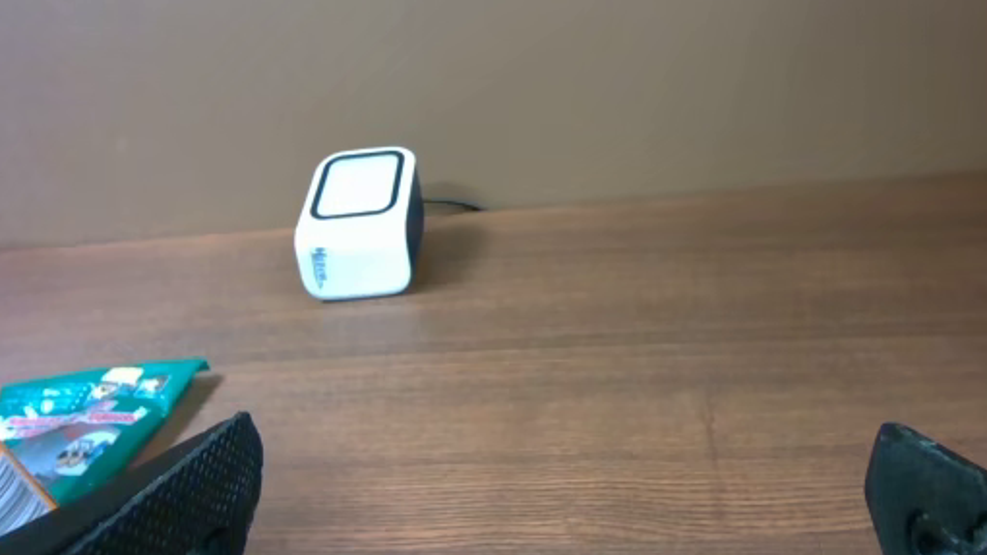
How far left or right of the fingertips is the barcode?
For the barcode: 19.0 cm to the left.
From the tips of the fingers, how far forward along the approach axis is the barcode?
7.9 cm forward.
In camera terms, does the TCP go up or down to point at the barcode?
I'd say down.
